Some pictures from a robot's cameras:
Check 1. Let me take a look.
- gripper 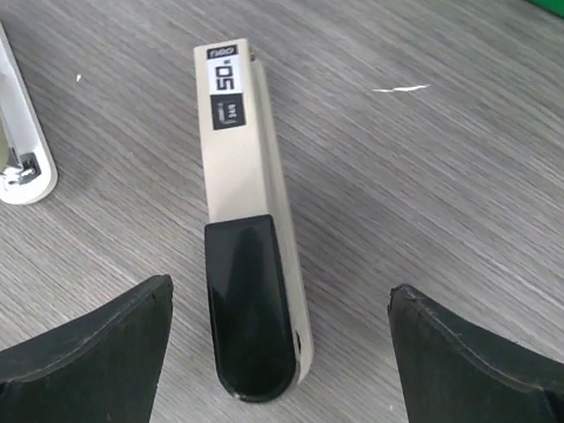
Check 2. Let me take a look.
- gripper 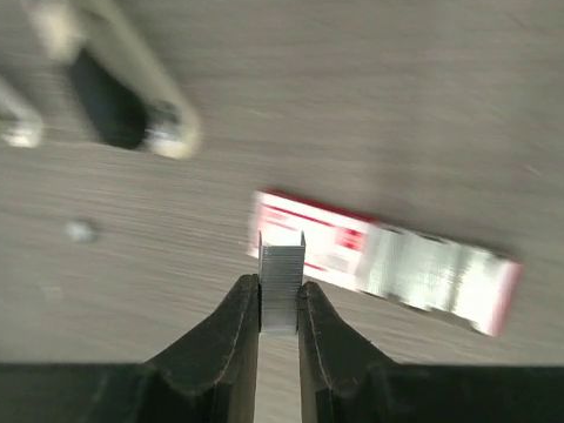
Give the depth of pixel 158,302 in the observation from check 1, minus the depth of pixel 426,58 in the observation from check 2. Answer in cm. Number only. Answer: -8.7
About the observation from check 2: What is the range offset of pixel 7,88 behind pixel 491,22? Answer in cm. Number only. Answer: 15.7
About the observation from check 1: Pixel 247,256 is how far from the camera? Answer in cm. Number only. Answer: 16.0
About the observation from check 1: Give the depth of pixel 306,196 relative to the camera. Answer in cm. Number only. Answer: 21.6
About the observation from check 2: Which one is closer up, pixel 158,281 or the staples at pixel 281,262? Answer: staples at pixel 281,262
